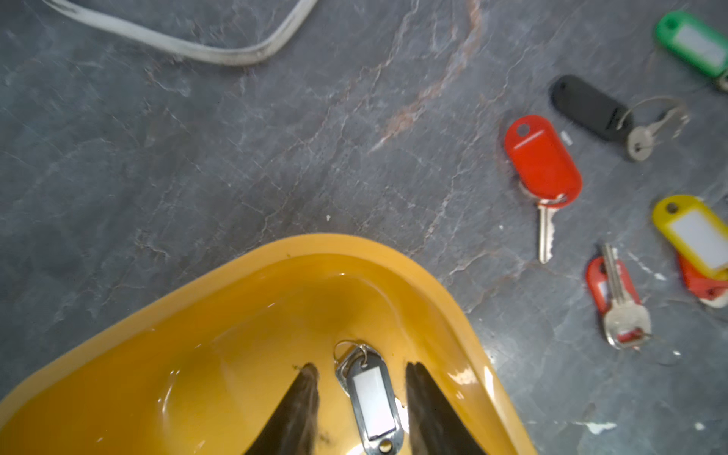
wrist view, fingers at the black-tagged key @ (580, 101), up or down?
Answer: up
The black-tagged key @ (580, 101) sits on which side of the fingers, left or right?
Answer: right
The black-tagged key @ (580, 101): how far in front of the fingers, along the direction the hand points?
Answer: 0.098 m
